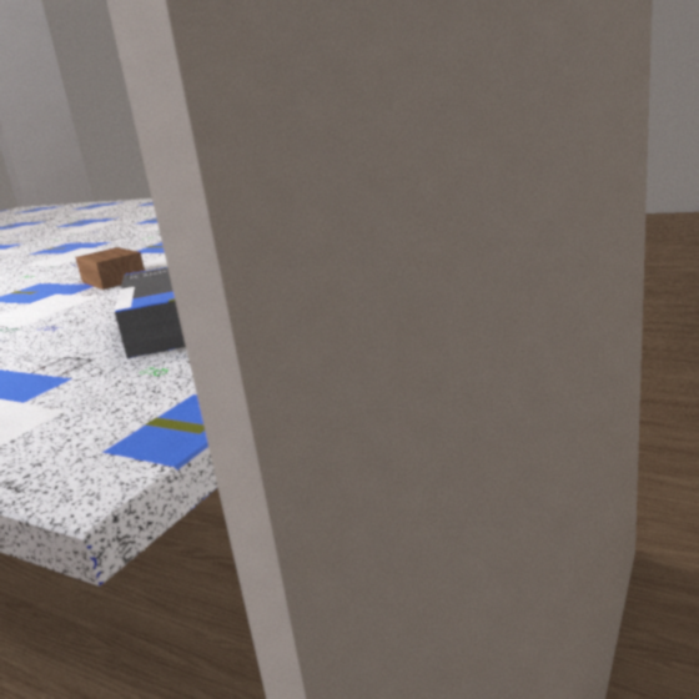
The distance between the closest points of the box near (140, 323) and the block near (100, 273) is 0.143m.
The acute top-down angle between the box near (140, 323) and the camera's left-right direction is 75°.
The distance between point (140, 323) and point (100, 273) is 0.283m.
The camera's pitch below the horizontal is 20°.
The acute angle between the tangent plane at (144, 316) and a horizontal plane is 90°.
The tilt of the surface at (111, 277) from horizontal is 90°.
